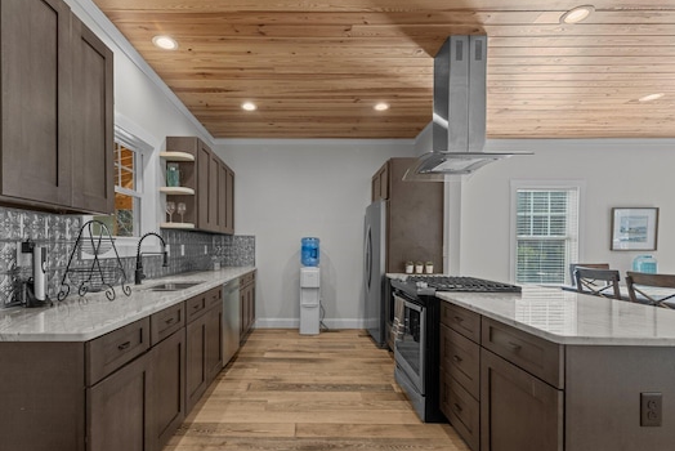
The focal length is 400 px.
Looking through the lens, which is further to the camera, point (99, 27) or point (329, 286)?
point (329, 286)

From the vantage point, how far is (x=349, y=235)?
5.60 meters

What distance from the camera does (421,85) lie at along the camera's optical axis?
12.3 ft

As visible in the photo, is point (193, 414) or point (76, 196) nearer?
point (76, 196)

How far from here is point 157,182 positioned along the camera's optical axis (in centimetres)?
347

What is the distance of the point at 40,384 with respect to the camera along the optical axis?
1.30 meters

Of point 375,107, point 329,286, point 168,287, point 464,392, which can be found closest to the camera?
point 464,392

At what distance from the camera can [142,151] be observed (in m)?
3.37

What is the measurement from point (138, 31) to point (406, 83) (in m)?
2.19

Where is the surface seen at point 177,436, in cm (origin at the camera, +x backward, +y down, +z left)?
(-234, 131, 100)

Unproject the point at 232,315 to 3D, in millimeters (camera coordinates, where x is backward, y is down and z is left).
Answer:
(-3825, 886, 1041)

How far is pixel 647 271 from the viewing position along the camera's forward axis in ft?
17.2

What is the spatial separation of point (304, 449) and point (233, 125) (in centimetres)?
385

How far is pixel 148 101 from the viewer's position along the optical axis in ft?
10.8

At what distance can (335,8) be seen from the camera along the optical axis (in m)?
2.48

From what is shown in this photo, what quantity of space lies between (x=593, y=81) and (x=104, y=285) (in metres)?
4.29

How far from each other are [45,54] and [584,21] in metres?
3.02

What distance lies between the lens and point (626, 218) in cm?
558

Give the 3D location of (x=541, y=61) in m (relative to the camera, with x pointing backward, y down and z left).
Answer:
(-3.33, -1.28, -1.59)

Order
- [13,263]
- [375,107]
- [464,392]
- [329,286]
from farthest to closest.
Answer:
[329,286]
[375,107]
[464,392]
[13,263]

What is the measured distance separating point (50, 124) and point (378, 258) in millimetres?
3628

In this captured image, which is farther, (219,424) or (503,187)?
(503,187)

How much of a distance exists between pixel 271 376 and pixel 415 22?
2.95m
